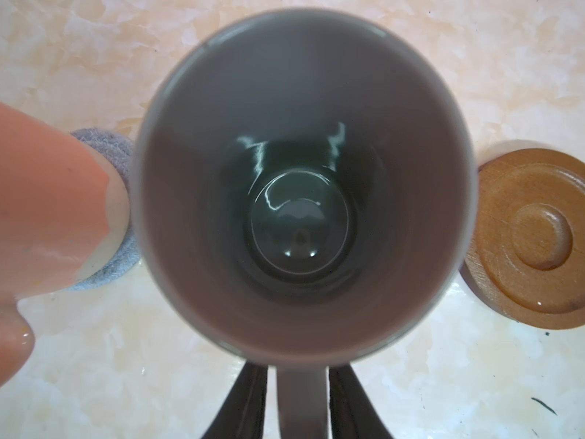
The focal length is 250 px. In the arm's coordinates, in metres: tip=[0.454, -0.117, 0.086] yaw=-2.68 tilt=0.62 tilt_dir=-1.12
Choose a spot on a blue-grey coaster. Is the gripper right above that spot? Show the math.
Blue-grey coaster: at (110, 143)
Where the gripper would land: (298, 354)
Error right in the image ≈ -0.132 m
Error up in the image ≈ 0.109 m
Image right, in the arm's axes = (cos(yaw), sin(yaw)) = (cos(-2.68), sin(-2.68)) = (-0.895, -0.445)
Image up, in the arm's axes = (-sin(yaw), cos(yaw)) = (0.445, -0.895)
Move = error right · image right + error up · image up = -0.132 · (-0.895, -0.445) + 0.109 · (0.445, -0.895) = (0.167, -0.039) m
New position = tip + move = (0.454, -0.117) + (0.167, -0.039) = (0.621, -0.156) m
Length of the move = √(0.167² + (-0.039)²) = 0.171 m
Lined up (within 0.02 m)? 0.171 ≥ 0.02, so no
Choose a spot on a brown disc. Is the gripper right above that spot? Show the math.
Brown disc: at (547, 267)
Where the gripper would land: (298, 354)
Error right in the image ≈ 0.164 m
Error up in the image ≈ 0.026 m
Image right, in the arm's axes = (cos(yaw), sin(yaw)) = (cos(-2.68), sin(-2.68)) = (-0.895, -0.445)
Image up, in the arm's axes = (-sin(yaw), cos(yaw)) = (0.445, -0.895)
Move = error right · image right + error up · image up = 0.164 · (-0.895, -0.445) + 0.026 · (0.445, -0.895) = (-0.135, -0.096) m
New position = tip + move = (0.454, -0.117) + (-0.135, -0.096) = (0.319, -0.213) m
Length of the move = √((-0.135)² + (-0.096)²) = 0.166 m
Lined up (within 0.02 m)? 0.166 ≥ 0.02, so no
